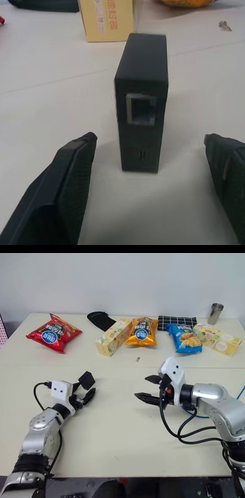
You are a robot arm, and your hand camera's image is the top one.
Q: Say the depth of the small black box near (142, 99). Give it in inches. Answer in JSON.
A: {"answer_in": 2.9}
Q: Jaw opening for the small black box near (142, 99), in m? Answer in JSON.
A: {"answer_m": 0.018}
